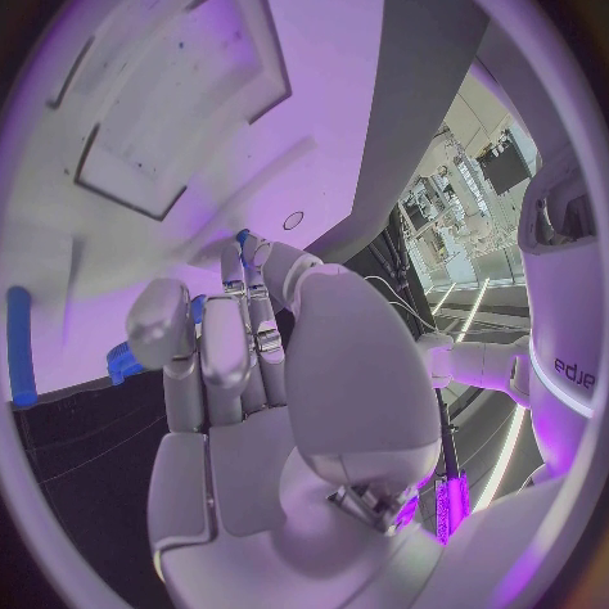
Give the 3D distance separating the point at (378, 186) and the point at (269, 139). Answer in centimetres. Number only.
Answer: 20.4
Give the 3D distance separating the point at (287, 225) and the point at (278, 132). Answer in centimetres. Number only.
Answer: 8.7
Give the 3D distance separating the point at (269, 154) and the point at (247, 207). Answer in centimetres. Number only.
Answer: 3.4
i need the depth for the point at (287, 225)
Answer in centimetres. Number only.
Answer: 16.0
Of the point at (378, 186) and the point at (247, 207), is the latter farther from the camera? (yes/no)
Answer: no
Along the viewing direction, how far away is the point at (269, 154)? Answer in centimetres. Number only.
Answer: 8.3
Where along the depth axis is the point at (333, 126), counting from the camera? Answer in centimetres. Number only.
Answer: 8.9
